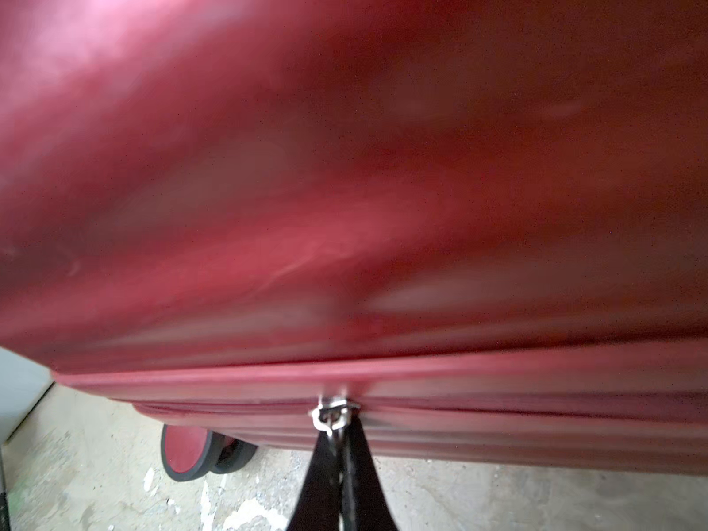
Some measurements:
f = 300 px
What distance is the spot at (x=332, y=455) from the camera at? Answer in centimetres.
7.5 centimetres
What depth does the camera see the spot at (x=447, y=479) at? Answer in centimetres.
17.3 centimetres
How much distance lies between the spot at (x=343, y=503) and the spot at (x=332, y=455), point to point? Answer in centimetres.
1.0 centimetres
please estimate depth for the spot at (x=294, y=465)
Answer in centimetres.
21.3 centimetres
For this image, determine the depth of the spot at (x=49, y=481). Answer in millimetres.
317 millimetres
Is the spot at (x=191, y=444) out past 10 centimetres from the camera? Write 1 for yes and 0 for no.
1
